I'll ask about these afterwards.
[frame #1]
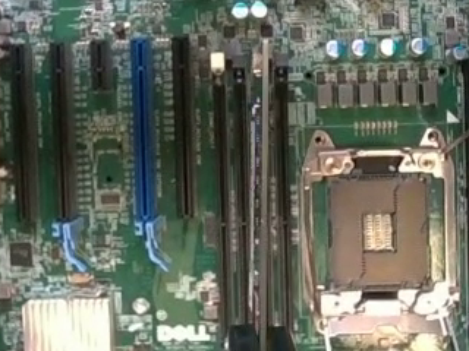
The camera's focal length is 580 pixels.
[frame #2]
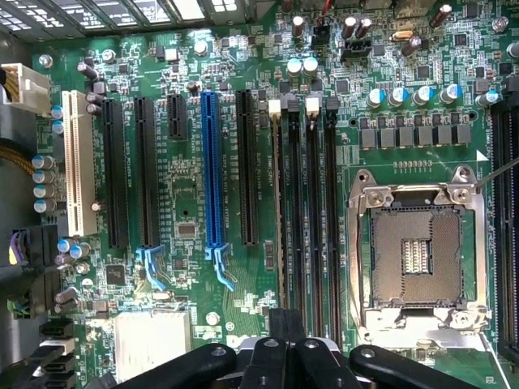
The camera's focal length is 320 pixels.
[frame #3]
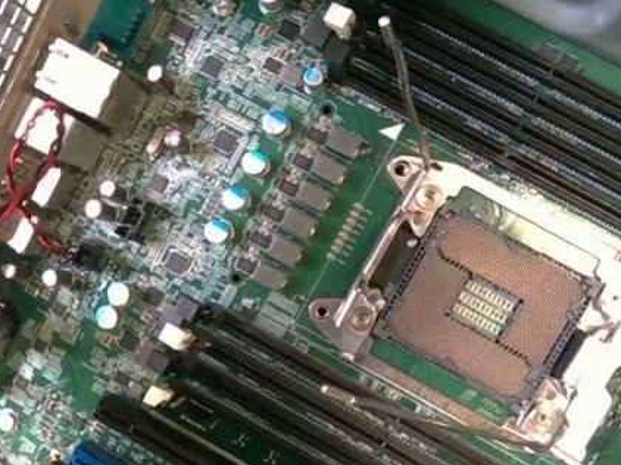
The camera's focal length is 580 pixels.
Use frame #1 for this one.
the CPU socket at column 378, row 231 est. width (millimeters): 77
